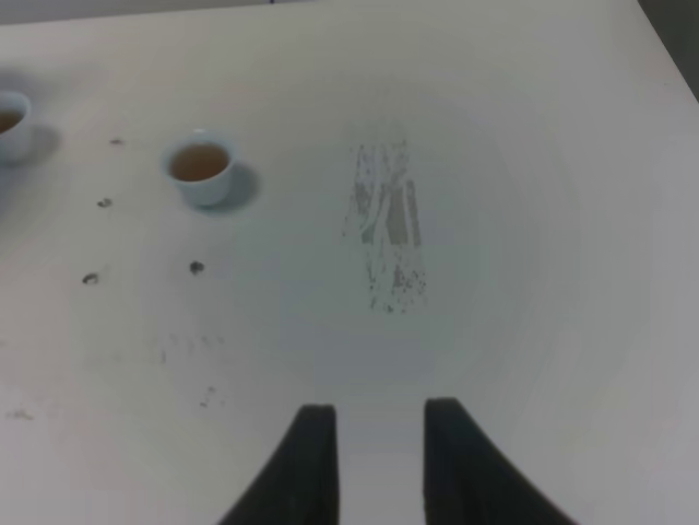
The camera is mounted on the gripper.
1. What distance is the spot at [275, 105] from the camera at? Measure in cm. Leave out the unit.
58.1
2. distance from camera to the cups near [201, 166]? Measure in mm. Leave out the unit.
494
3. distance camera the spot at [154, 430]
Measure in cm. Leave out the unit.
38.8
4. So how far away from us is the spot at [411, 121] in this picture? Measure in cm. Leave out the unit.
55.7
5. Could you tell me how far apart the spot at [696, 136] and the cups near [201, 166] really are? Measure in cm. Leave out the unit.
38.8
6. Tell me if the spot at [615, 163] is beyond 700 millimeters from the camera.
Nope.
